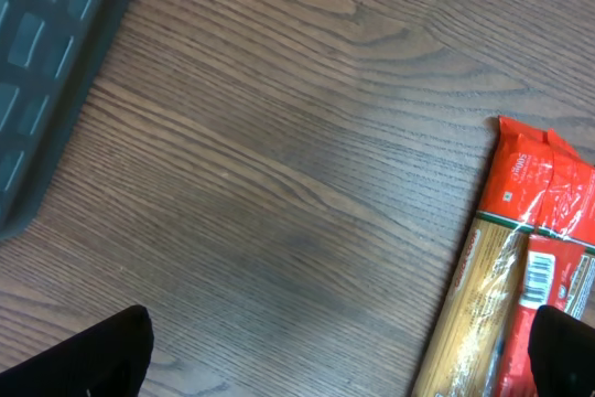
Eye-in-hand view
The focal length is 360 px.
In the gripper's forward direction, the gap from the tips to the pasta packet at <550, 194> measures 12.4 centimeters.
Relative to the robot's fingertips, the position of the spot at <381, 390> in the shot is lower.
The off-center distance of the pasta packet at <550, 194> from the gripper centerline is 13.0 centimeters right.
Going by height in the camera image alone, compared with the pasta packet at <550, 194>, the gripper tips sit lower.
